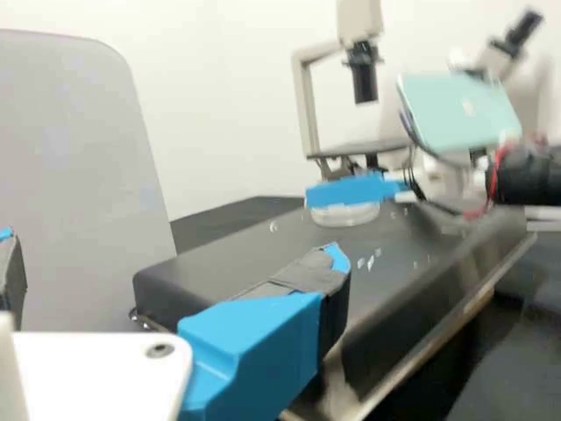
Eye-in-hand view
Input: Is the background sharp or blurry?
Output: The background is blurry.
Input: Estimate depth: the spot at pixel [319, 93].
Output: 0.965 meters from the camera.
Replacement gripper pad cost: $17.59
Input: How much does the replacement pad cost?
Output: The replacement gripper pad costs $17.59.
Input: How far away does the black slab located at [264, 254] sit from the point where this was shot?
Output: 0.369 meters from the camera.
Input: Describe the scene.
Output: A gripper with bright blue and dark grey parts is in the foreground, beside a white piece with a screw. Behind it is a black slab-like surface with a round, clear-looking item on it. Blurry robotic equipment with another blue part stands further back against a pale wall.
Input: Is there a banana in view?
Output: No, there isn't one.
